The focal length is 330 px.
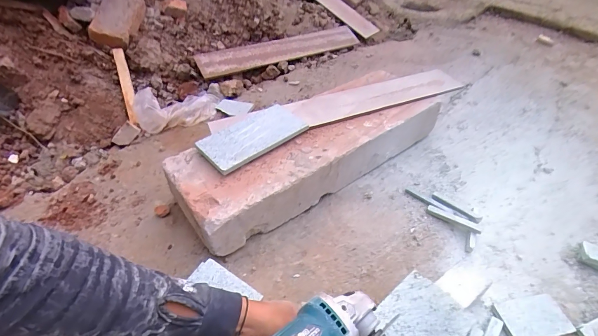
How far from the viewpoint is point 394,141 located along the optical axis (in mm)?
715

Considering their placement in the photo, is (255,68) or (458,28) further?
(458,28)

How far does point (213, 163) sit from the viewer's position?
1.901 feet

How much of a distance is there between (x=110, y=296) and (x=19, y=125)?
2.280ft

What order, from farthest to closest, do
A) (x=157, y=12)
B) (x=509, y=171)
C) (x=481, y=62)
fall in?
(x=481, y=62)
(x=157, y=12)
(x=509, y=171)

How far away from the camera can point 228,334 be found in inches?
14.04

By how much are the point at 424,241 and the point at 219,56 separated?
0.827 meters

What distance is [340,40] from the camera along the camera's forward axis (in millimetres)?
1220

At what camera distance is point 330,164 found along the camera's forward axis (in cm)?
60.3

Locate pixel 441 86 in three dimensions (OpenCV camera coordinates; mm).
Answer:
(342, -196, 780)

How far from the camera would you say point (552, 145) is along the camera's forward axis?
814 millimetres

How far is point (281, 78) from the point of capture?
3.527ft

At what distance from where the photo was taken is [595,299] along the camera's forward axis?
516 millimetres

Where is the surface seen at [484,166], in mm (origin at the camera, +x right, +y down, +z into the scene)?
(431, -4, 757)

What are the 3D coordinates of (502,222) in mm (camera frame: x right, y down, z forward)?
(393, 106, 628)

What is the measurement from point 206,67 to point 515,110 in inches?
36.22

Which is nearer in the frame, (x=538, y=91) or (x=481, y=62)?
(x=538, y=91)

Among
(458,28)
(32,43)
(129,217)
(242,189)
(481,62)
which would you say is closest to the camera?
(242,189)

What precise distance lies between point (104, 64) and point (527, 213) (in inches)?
42.53

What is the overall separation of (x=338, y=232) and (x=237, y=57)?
713 millimetres

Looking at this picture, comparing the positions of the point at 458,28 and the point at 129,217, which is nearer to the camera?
the point at 129,217

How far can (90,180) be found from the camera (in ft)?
2.360

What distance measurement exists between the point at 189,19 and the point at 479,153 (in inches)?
38.85
